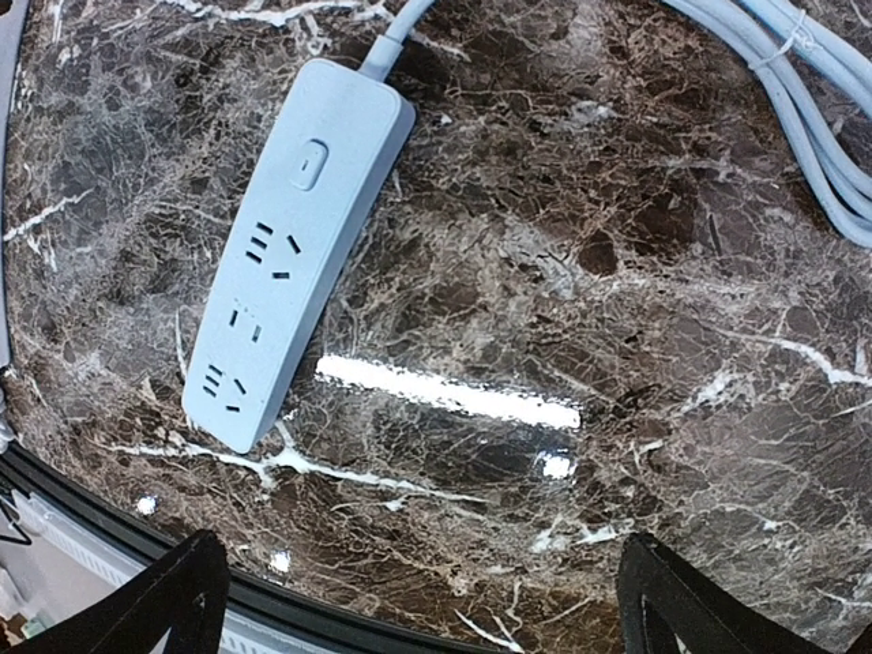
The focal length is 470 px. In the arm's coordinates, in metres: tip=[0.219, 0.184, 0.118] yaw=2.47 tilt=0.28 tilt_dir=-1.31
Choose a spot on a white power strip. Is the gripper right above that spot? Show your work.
White power strip: pixel (344, 126)
Going straight down, the gripper lands at: (483, 381)
Error right in the image ≈ -0.047 m
Error up in the image ≈ 0.102 m
Image right, in the arm's axes = (cos(yaw), sin(yaw)) = (cos(2.47), sin(2.47)) = (-0.783, 0.622)
Image up, in the arm's axes = (-sin(yaw), cos(yaw)) = (-0.622, -0.783)
Move = error right × image right + error up × image up = -0.047 × (-0.783, 0.622) + 0.102 × (-0.622, -0.783) = (-0.027, -0.109) m
New position = tip + move = (0.219, 0.184) + (-0.027, -0.109) = (0.192, 0.075) m
Distance to move = √((-0.027)² + (-0.109)²) = 0.112 m
Lined up (within 0.02 m)? 0.112 ≥ 0.02, so no
